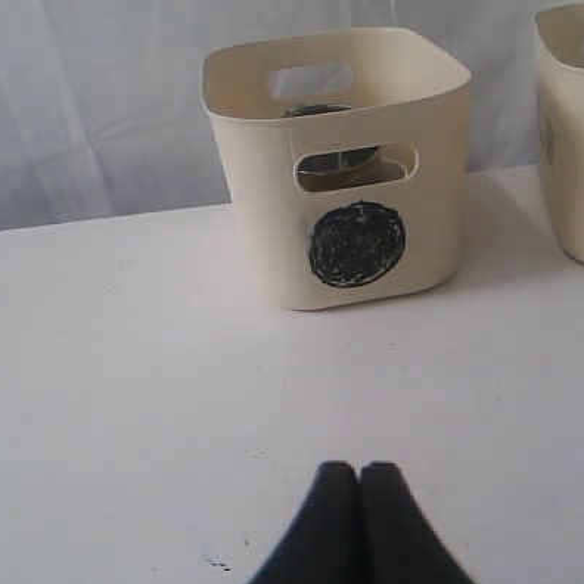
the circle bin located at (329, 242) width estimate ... 0.158 meters.
